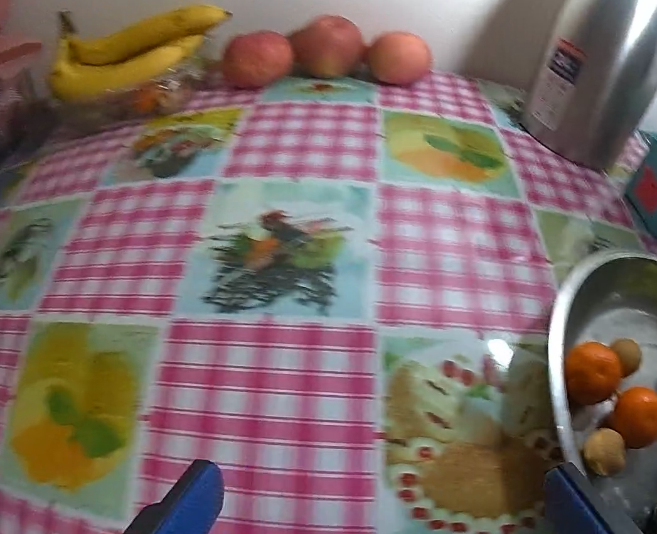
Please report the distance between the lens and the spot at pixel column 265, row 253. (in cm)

Around 24.3 cm

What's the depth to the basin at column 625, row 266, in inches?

Around 8.2 in

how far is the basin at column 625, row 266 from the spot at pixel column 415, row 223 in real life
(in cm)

Around 15.2 cm

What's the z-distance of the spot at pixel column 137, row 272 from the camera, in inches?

Around 9.4 in

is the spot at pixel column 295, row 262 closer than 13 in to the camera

Yes

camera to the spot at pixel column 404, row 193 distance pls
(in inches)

Around 10.9 in

